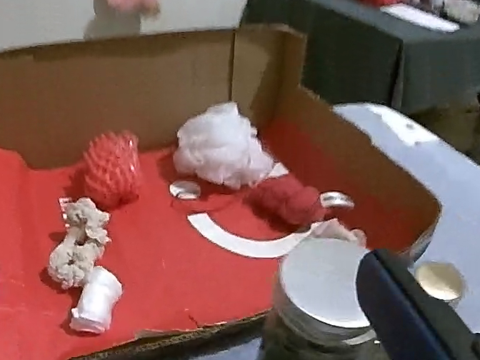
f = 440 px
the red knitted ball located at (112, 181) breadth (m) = 0.053
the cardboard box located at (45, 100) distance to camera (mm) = 426
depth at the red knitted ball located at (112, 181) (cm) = 38.4
